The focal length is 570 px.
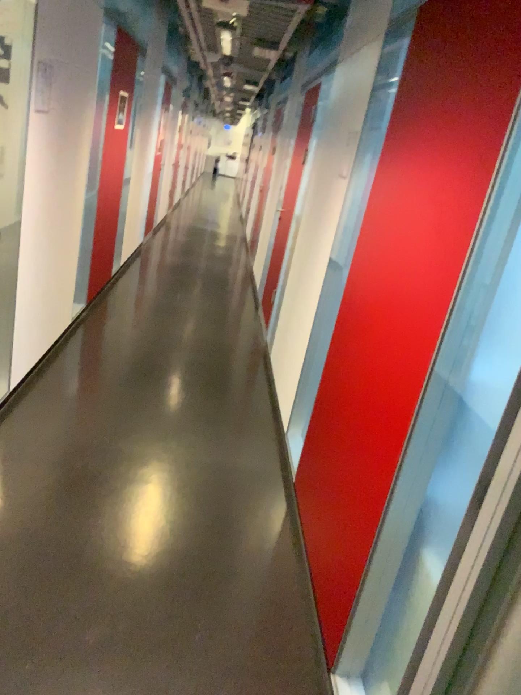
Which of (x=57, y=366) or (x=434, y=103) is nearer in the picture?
(x=434, y=103)

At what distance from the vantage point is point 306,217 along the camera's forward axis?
137 inches

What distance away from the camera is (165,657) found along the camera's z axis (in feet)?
5.91

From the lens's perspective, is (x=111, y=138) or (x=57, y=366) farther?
(x=111, y=138)

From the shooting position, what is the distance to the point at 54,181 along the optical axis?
327 cm

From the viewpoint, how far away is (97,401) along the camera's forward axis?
3324 millimetres

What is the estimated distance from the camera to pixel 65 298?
405 cm

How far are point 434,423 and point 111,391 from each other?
95.6 inches

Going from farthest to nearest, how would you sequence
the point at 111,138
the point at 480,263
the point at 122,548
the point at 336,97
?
the point at 111,138
the point at 336,97
the point at 122,548
the point at 480,263

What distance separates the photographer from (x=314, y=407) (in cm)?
252

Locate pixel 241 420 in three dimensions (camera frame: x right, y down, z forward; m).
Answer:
(-0.11, 0.49, 3.49)

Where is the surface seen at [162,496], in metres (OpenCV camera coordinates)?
(-0.44, 0.71, 2.59)

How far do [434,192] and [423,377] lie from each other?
0.52 m

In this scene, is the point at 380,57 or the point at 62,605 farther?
the point at 380,57

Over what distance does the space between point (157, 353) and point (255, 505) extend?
187 cm

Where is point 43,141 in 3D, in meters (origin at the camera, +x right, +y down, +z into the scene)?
(-1.11, -1.02, 2.94)

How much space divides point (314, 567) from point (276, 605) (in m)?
0.20

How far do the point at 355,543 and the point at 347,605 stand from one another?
7.2 inches

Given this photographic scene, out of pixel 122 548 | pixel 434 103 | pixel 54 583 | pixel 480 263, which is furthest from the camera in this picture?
pixel 122 548

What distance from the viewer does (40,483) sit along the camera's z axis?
2.49m

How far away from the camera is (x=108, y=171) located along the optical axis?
474 centimetres

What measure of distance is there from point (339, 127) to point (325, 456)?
5.71 feet

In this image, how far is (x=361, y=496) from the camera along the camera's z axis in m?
1.76
